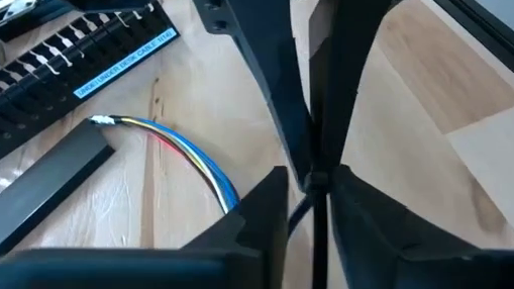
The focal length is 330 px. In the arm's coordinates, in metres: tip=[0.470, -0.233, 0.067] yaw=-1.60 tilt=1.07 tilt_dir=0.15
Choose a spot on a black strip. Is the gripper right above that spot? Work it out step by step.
Black strip: at (7, 218)
Going straight down, the gripper lands at: (306, 182)
Error right in the image ≈ -0.237 m
Error up in the image ≈ 0.042 m (measured parallel to the ground, though from here the point appears below the landing spot)
Image right, in the arm's axes = (cos(yaw), sin(yaw)) = (cos(-1.60), sin(-1.60)) = (-0.029, -1.000)
Image up, in the arm's axes = (-sin(yaw), cos(yaw)) = (1.000, -0.029)
Move = error right × image right + error up × image up = -0.237 × (-0.029, -1.000) + 0.042 × (1.000, -0.029) = (0.049, 0.236) m
New position = tip + move = (0.470, -0.233) + (0.049, 0.236) = (0.519, 0.003) m
Distance to move = √(0.049² + 0.236²) = 0.241 m
Lined up (within 0.02 m)? 0.241 ≥ 0.02, so no
